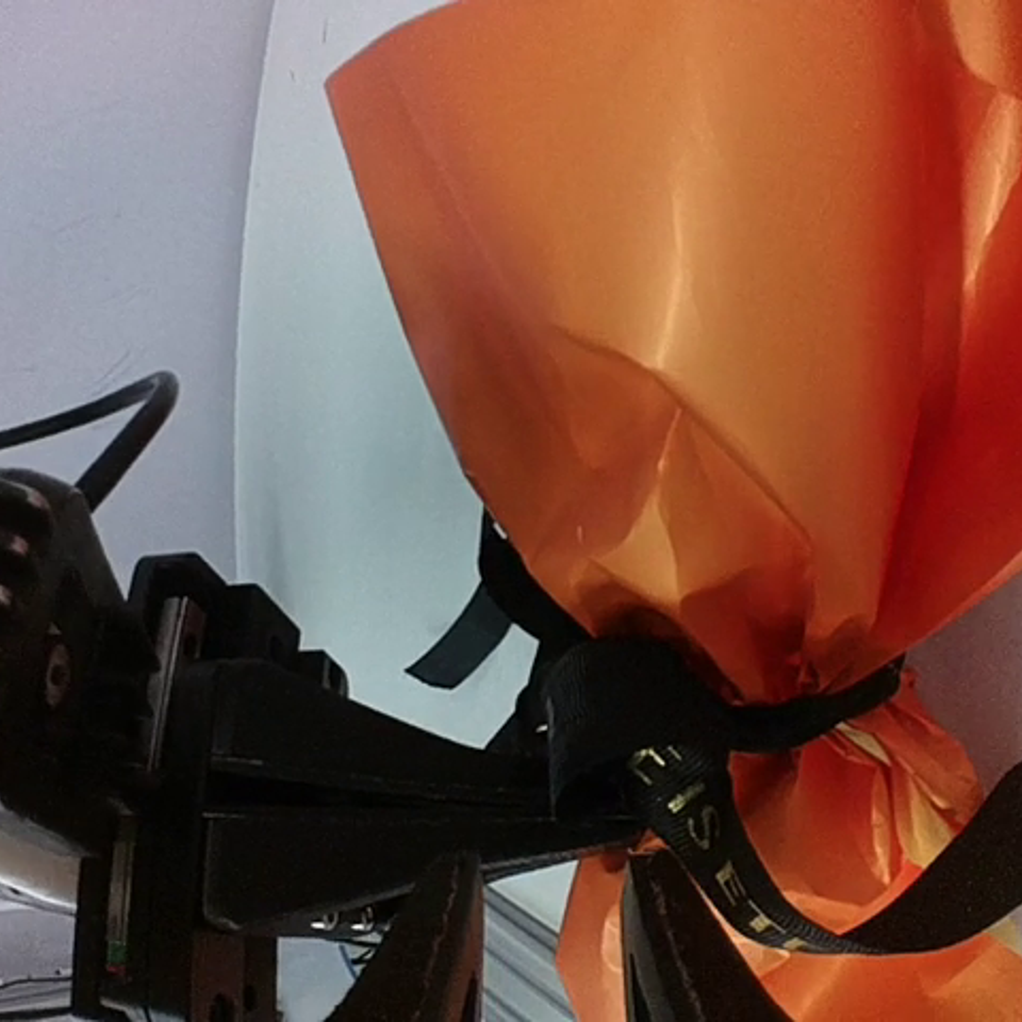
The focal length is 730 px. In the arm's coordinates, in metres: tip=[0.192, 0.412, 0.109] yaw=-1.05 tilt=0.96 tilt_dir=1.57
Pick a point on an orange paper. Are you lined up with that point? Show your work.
Orange paper: pixel (803, 307)
Going straight down, the gripper lands at: (708, 814)
Offset right in the picture ≈ 0.021 m
Offset up in the picture ≈ 0.078 m
Picture right, in the arm's axes = (cos(yaw), sin(yaw)) = (cos(-1.05), sin(-1.05)) = (0.498, -0.867)
Picture up, in the arm's axes = (-sin(yaw), cos(yaw)) = (0.867, 0.498)
Move = offset right × picture right + offset up × picture up = 0.021 × (0.498, -0.867) + 0.078 × (0.867, 0.498) = (0.078, 0.021) m
Goal = tip + move = (0.192, 0.412) + (0.078, 0.021) = (0.270, 0.433) m
Distance to move = √(0.078² + 0.021²) = 0.081 m
Lined up (within 0.02 m)? 0.081 ≥ 0.02, so no
